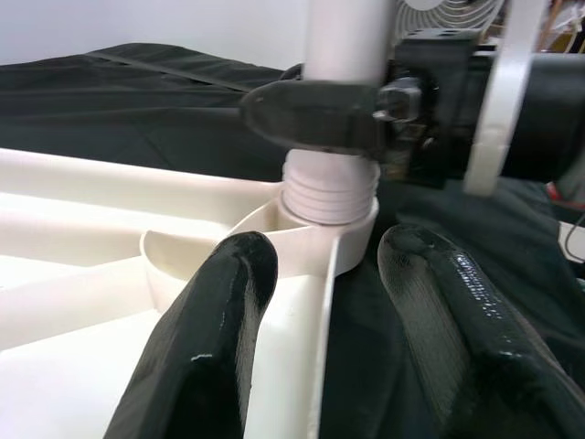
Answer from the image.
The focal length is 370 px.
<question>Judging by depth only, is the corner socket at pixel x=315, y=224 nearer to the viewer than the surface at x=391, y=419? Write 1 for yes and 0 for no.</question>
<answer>0</answer>
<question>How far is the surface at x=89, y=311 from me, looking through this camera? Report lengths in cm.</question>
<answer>16.2 cm</answer>
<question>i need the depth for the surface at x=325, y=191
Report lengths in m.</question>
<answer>0.177 m</answer>
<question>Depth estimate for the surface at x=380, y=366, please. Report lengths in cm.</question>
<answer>16.3 cm</answer>
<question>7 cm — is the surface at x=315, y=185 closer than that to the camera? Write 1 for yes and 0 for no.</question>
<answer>0</answer>
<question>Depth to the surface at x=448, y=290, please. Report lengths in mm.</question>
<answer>66 mm</answer>
